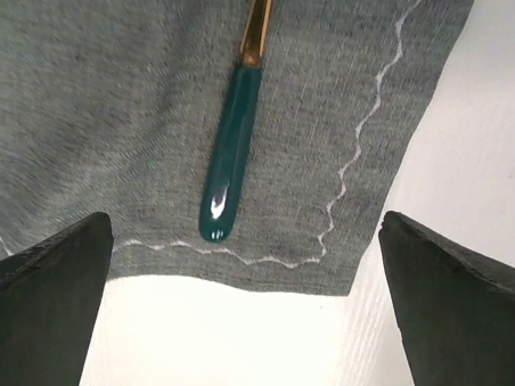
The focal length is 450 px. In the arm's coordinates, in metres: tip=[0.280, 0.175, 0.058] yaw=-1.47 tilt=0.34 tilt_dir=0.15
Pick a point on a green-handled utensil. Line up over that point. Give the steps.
Green-handled utensil: pixel (222, 187)
Spot straight below the gripper: (247, 154)
Error right in the picture ≈ -0.010 m
Error up in the picture ≈ -0.014 m
Picture right, in the arm's axes = (cos(yaw), sin(yaw)) = (cos(-1.47), sin(-1.47)) = (0.101, -0.995)
Picture up, in the arm's axes = (-sin(yaw), cos(yaw)) = (0.995, 0.101)
Move = error right × picture right + error up × picture up = -0.010 × (0.101, -0.995) + (-0.014) × (0.995, 0.101) = (-0.015, 0.009) m
New position = tip + move = (0.280, 0.175) + (-0.015, 0.009) = (0.265, 0.184) m
Distance to move = √((-0.015)² + 0.009²) = 0.017 m
Lined up to begin with (within 0.02 m)? 0.017 < 0.02, so yes
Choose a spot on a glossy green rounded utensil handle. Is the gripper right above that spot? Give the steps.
Glossy green rounded utensil handle: pixel (218, 212)
Spot straight below the gripper: (247, 154)
Error right in the picture ≈ -0.013 m
Error up in the picture ≈ -0.027 m
Picture right, in the arm's axes = (cos(yaw), sin(yaw)) = (cos(-1.47), sin(-1.47)) = (0.101, -0.995)
Picture up, in the arm's axes = (-sin(yaw), cos(yaw)) = (0.995, 0.101)
Move = error right × picture right + error up × picture up = -0.013 × (0.101, -0.995) + (-0.027) × (0.995, 0.101) = (-0.028, 0.010) m
New position = tip + move = (0.280, 0.175) + (-0.028, 0.010) = (0.252, 0.185) m
Distance to move = √((-0.028)² + 0.010²) = 0.030 m
Lined up (within 0.02 m)? 0.030 ≥ 0.02, so no
